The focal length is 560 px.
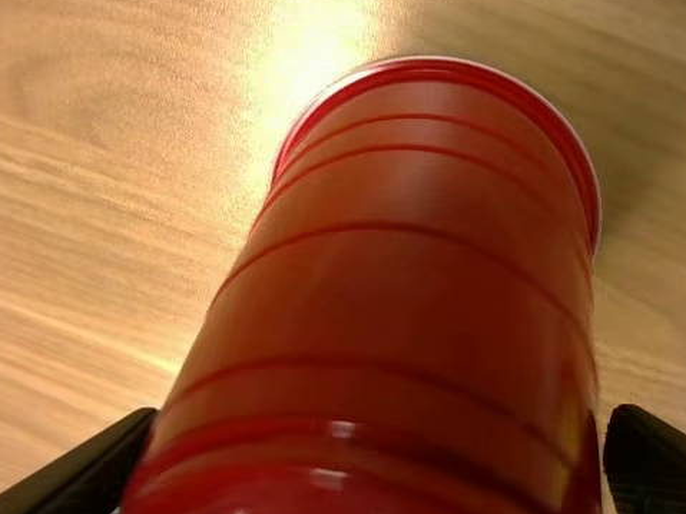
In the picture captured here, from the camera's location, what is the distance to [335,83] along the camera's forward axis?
5.69 inches

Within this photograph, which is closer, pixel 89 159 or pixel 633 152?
pixel 633 152

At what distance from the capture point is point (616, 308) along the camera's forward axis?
16.1 centimetres

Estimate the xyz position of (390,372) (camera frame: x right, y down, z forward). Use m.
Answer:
(0.006, 0.014, 0.067)

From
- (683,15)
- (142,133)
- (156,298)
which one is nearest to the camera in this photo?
(683,15)

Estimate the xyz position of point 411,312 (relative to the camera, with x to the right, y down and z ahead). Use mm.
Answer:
(9, 7, 74)

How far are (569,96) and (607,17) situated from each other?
0.019 m

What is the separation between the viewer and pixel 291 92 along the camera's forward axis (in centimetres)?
15.1

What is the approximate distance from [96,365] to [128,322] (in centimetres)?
3.1

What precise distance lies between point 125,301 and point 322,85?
0.110 metres

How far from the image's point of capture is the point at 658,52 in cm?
12.5

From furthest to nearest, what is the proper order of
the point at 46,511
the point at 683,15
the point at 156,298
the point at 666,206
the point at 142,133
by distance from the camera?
1. the point at 156,298
2. the point at 142,133
3. the point at 666,206
4. the point at 683,15
5. the point at 46,511

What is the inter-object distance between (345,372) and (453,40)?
9.8cm

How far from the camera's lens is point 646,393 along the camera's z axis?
174 millimetres

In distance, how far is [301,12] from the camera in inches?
5.49

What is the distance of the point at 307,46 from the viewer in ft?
0.471

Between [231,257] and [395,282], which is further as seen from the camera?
[231,257]

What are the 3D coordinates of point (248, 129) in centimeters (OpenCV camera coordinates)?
(-2.6, -3.6, 15.9)

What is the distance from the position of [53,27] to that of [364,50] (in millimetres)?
86

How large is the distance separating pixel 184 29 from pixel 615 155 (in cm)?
11.7

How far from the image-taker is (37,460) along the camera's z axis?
0.883ft

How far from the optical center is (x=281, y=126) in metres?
0.156

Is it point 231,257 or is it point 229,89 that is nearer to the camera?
point 229,89
